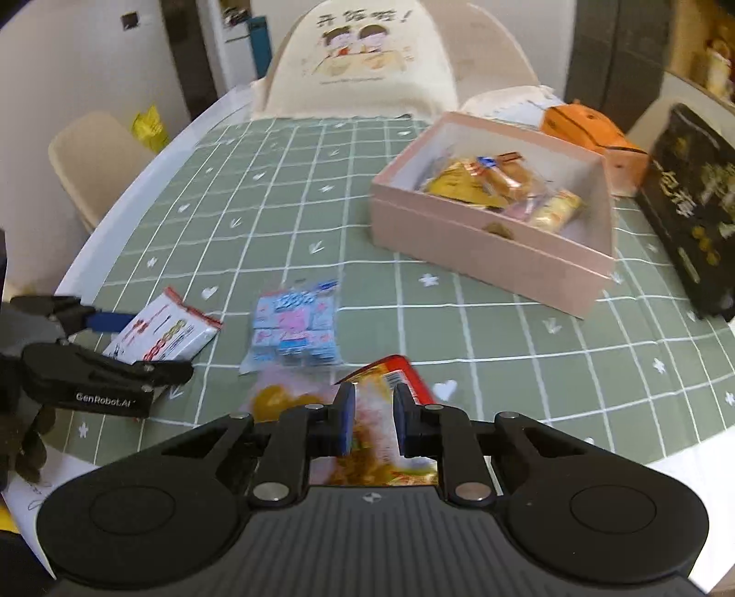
Please compute the straight-line distance between point (558,287) and point (308,52). Report lengths in cm. Format: JSON
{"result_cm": 58.5}
What's the distance from my viewpoint to point (212,366) in cm? Format: JSON
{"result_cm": 23.7}
Depth-wise, point (363,288) or point (234,424): which comes first? Format: JSON
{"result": "point (234,424)"}
